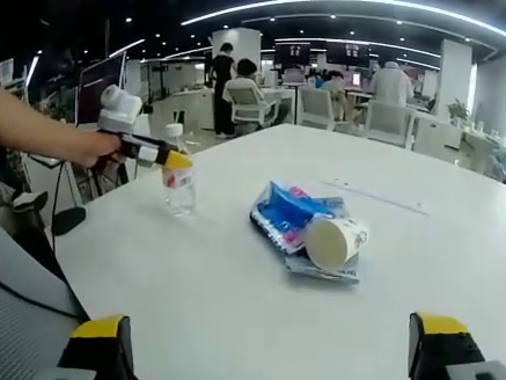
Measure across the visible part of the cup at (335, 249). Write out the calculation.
Real span: about 6.8 cm
Edge pixels: (335, 270), (337, 219)
Apparent span = sqrt((337 - 335)^2 + (270 - 219)^2) = 51 px
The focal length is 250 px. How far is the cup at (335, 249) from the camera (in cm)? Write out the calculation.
Depth = focal length * real span / apparent span = 250 * 6.8 / 51 = 33.3 cm
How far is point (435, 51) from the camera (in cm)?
371.1
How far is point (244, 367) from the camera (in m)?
0.22
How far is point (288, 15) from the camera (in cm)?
410.2
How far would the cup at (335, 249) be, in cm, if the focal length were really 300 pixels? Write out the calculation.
Depth = focal length * real span / apparent span = 300 * 6.8 / 51 = 40.0 cm
